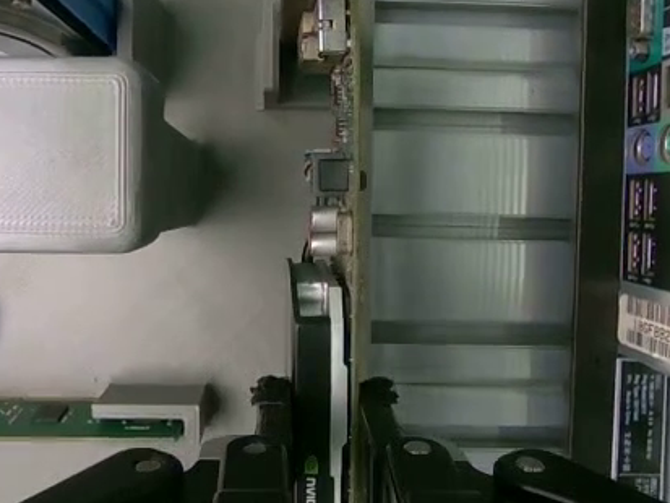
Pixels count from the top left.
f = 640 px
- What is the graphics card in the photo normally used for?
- It processes and outputs images for a computer's display.
- is the camera less than 500 mm away from the spot at pixel (592, 99)
(yes/no)
- Yes
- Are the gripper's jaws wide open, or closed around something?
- Closed around something
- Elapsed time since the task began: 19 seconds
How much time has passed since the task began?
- 19 seconds
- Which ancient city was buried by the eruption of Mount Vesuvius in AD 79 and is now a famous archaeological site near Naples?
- The city was Pompeii.
- Looking at this photo, what's the depth of the gpu near (323, 299)?
- The camera is 152 mm from the gpu near (323, 299).
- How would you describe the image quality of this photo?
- The picture is somewhat soft and grainy, with fairly dim, muted lighting.
